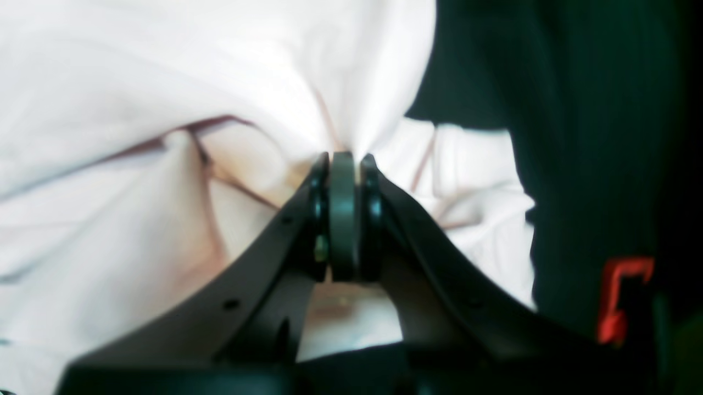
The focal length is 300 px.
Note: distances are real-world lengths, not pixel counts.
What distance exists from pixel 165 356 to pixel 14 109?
5.22 inches

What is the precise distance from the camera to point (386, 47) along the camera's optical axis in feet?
0.386

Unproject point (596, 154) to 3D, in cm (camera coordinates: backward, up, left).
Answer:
(-17.1, 2.5, -13.9)

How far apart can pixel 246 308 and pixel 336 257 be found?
0.041 m

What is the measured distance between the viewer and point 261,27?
0.122m

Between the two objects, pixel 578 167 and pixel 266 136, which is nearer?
pixel 266 136

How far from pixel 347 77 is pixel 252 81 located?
0.039 metres

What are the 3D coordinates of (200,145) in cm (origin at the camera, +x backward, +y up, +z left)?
(-12.5, 2.2, 6.3)

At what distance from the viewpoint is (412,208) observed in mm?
88

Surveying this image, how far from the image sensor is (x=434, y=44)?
14.5 centimetres

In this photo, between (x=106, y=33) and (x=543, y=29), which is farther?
(x=543, y=29)

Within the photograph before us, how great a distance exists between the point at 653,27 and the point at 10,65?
0.303 m

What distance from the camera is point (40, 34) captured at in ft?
0.360

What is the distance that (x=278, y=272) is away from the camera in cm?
6.7

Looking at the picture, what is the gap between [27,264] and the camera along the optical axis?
0.119m

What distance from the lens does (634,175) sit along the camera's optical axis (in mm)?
177

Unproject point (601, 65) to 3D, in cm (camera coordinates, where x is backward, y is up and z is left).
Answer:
(-16.2, 7.2, -13.5)

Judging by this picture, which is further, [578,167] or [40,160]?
[578,167]

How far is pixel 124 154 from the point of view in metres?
0.122

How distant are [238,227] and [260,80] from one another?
0.206 ft

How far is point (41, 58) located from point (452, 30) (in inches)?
6.76
